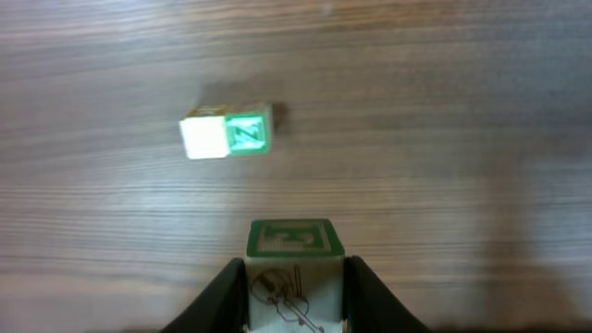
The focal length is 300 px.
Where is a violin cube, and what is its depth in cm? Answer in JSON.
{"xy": [294, 248], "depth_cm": 8.9}
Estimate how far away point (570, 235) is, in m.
0.285
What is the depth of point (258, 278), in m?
0.086
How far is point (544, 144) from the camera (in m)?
0.242
